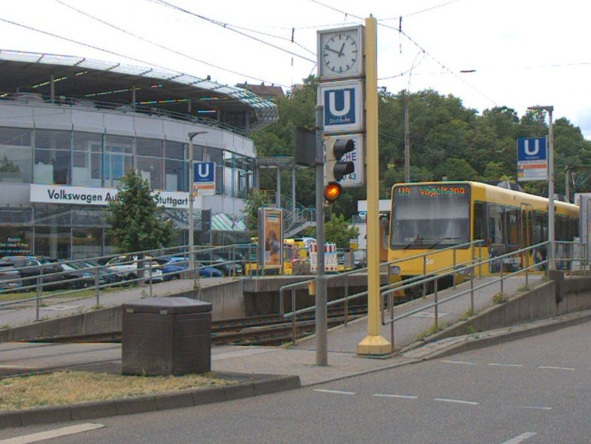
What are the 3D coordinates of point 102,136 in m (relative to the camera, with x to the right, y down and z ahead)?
(-12.09, -5.06, 65.91)

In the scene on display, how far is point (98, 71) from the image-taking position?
223ft

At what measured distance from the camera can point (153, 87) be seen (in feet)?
239

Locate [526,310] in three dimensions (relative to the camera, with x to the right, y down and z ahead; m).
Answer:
(5.03, 1.84, 22.96)

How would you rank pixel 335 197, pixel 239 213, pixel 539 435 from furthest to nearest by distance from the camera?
1. pixel 239 213
2. pixel 335 197
3. pixel 539 435

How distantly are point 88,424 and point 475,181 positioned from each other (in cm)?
2594

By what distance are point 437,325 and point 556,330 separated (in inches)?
207

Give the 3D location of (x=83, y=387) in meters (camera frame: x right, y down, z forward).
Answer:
(-2.10, 1.57, 10.41)

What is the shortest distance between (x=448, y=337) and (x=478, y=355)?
57.2 inches

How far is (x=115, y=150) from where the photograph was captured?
6653 centimetres

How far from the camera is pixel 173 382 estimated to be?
1081 centimetres

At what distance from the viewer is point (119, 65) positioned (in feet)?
212

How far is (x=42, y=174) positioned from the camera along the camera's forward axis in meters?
63.6

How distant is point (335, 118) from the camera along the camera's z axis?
16.0 m

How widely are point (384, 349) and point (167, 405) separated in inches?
238

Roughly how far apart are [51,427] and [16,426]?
289 millimetres

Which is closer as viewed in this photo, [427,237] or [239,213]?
[427,237]

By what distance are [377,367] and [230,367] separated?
6.53ft

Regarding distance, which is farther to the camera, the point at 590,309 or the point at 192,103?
the point at 192,103

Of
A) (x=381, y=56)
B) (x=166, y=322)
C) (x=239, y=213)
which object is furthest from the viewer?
(x=239, y=213)

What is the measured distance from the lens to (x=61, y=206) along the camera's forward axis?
63472mm

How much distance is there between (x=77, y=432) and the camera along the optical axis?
847 cm

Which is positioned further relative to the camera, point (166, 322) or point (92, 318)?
point (92, 318)
